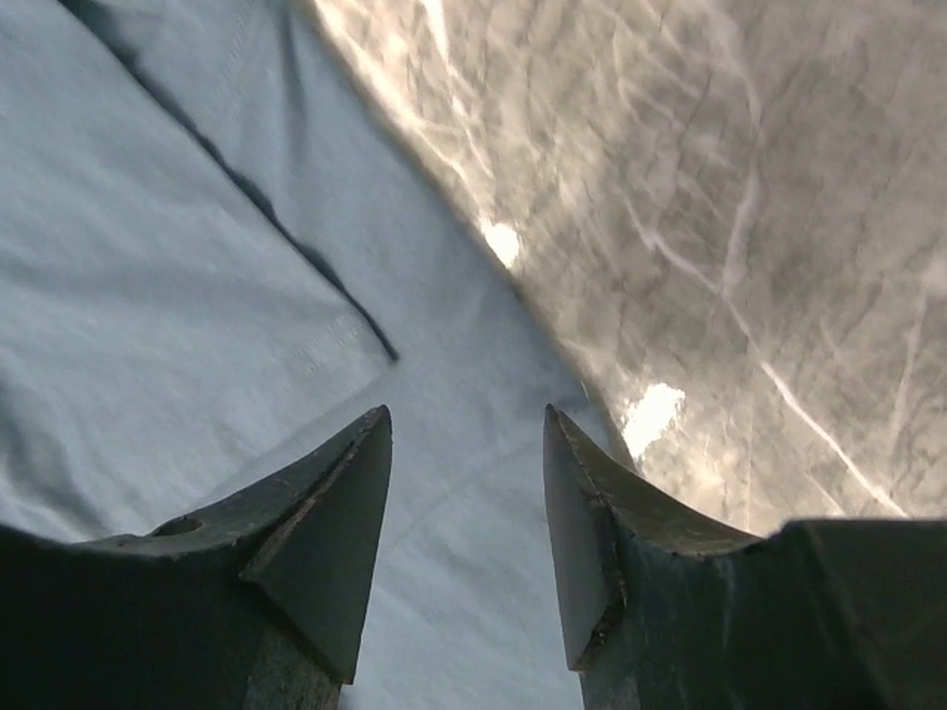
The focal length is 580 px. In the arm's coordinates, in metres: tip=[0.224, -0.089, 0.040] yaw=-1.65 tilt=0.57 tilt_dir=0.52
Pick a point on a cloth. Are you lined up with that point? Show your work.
Cloth: pixel (446, 348)
Going straight down, the gripper lands at: (504, 373)
Error right in the image ≈ -0.018 m
Error up in the image ≈ 0.006 m
Image right, in the arm's axes = (cos(yaw), sin(yaw)) = (cos(-1.65), sin(-1.65)) = (-0.079, -0.997)
Image up, in the arm's axes = (-sin(yaw), cos(yaw)) = (0.997, -0.079)
Move = error right * image right + error up * image up = -0.018 * (-0.079, -0.997) + 0.006 * (0.997, -0.079) = (0.007, 0.017) m
Target = tip + move = (0.224, -0.089) + (0.007, 0.017) = (0.231, -0.072) m
Length of the move = sqrt(0.007^2 + 0.017^2) = 0.018 m
Lined up (within 0.02 m)? 0.018 < 0.02, so yes
